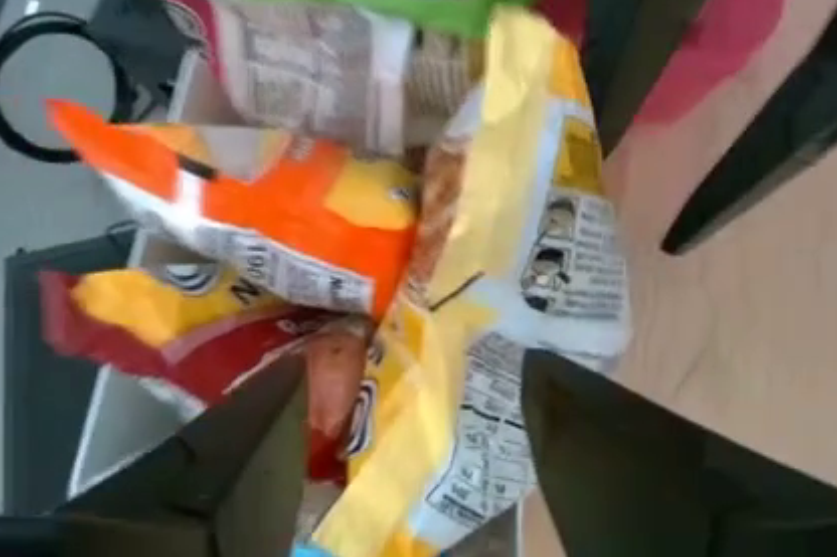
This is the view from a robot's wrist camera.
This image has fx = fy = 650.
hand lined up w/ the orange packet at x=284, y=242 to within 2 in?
Yep.
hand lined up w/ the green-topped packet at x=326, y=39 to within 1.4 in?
Nope.
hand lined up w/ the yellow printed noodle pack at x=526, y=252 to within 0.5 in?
Nope.
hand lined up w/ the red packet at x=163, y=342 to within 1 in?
Nope.
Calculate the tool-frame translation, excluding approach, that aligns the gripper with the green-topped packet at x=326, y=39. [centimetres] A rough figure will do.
2 cm left and 5 cm up.
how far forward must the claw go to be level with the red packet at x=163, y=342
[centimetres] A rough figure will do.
Roughly 4 cm.
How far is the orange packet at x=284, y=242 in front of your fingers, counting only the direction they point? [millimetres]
Roughly 58 mm.
